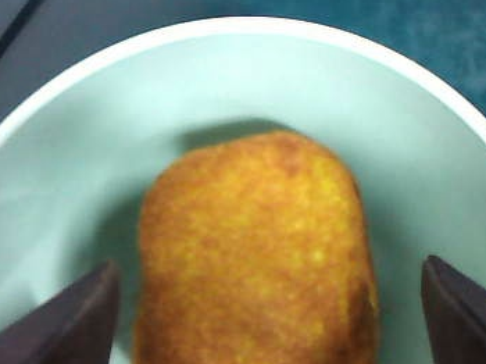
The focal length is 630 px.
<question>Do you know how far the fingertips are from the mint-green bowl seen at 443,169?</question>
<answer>4.2 centimetres</answer>
